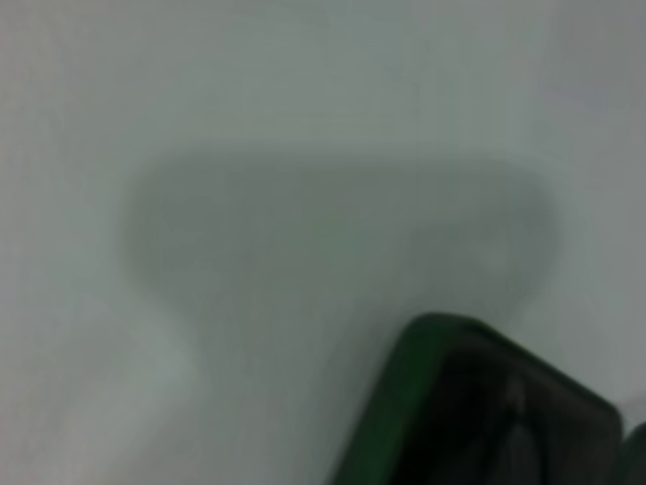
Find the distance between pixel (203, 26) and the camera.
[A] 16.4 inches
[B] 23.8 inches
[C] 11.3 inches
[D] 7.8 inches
[D] 7.8 inches
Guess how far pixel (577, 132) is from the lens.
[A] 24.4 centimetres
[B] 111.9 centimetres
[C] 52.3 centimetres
[A] 24.4 centimetres
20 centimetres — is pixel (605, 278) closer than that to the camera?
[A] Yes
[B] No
[B] No
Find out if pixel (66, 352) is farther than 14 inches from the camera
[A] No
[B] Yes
[A] No
